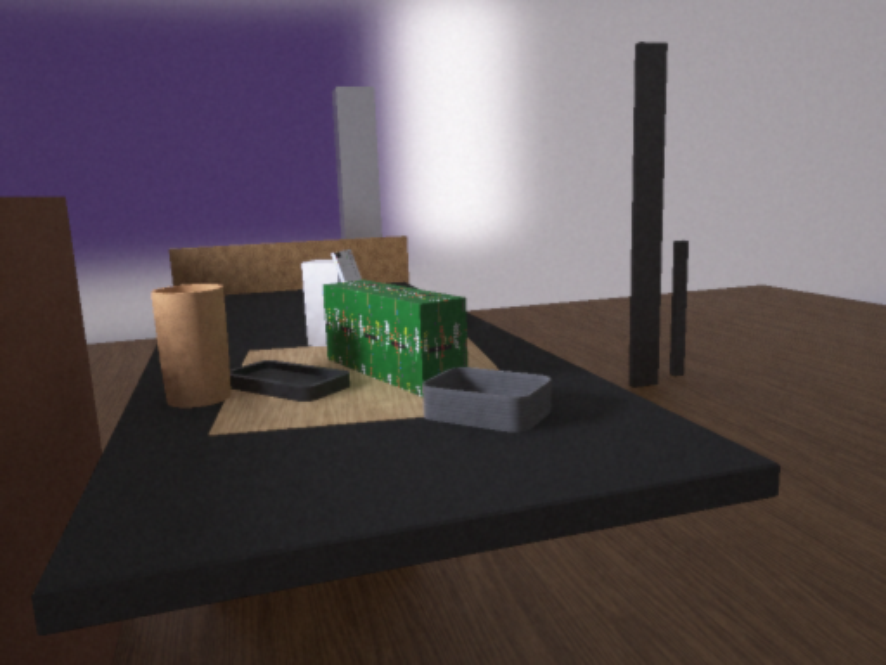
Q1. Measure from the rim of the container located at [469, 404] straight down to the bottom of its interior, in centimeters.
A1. 3.1

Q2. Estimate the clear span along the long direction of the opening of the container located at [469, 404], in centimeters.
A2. 10.9

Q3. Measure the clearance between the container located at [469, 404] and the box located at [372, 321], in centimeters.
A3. 2.3

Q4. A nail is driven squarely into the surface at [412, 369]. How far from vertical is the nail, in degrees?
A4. 90

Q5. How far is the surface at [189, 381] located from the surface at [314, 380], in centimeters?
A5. 13.9

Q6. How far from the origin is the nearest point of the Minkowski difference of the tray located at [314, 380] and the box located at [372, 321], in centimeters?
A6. 3.6

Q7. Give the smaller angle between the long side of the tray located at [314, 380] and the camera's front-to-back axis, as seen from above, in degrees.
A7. 57

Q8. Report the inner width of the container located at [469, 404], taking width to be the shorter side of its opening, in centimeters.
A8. 7.8

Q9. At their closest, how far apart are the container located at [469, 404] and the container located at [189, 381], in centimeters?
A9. 23.4

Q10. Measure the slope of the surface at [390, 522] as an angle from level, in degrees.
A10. 2

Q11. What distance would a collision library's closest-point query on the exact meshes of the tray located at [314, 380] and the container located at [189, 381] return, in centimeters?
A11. 0.7

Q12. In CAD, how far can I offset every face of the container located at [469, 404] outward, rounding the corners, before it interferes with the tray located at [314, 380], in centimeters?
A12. 13.1

